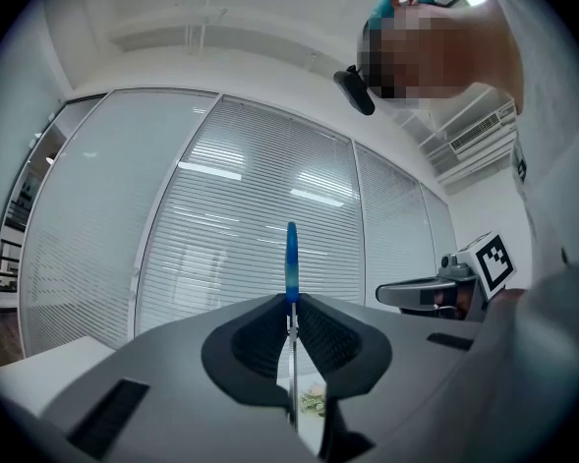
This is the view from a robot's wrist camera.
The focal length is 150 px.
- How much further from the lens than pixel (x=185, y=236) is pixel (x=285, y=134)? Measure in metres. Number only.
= 0.324
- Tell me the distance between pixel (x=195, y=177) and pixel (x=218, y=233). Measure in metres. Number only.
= 0.299
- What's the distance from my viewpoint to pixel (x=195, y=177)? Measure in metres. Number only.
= 0.609
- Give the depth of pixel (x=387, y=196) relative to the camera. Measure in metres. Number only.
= 1.064
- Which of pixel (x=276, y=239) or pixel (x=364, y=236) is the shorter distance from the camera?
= pixel (x=276, y=239)
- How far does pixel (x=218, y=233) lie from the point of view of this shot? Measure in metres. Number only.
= 0.603
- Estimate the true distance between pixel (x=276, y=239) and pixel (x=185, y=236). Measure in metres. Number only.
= 0.400
